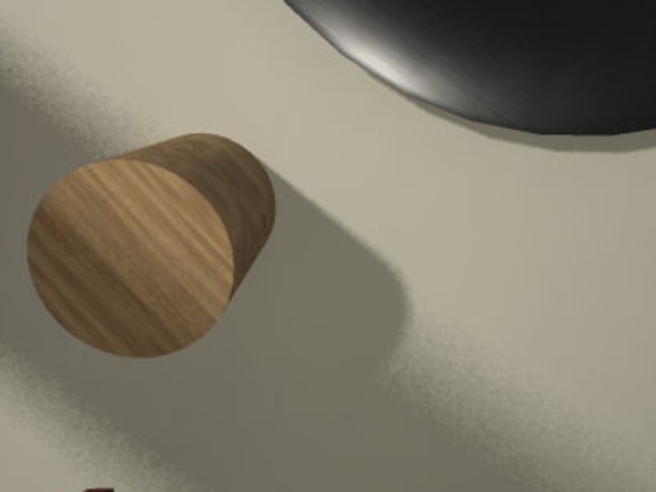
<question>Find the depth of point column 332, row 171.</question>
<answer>The depth of point column 332, row 171 is 23.5 centimetres.</answer>
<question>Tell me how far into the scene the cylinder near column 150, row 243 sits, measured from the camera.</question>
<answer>Measured from the camera, the cylinder near column 150, row 243 is 16.5 centimetres away.</answer>
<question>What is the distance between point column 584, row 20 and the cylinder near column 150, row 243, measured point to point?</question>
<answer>A string stretched from point column 584, row 20 to the cylinder near column 150, row 243 would measure 15.2 centimetres.</answer>
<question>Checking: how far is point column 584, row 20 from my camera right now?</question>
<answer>The camera sees point column 584, row 20 at a depth of 20.8 centimetres.</answer>
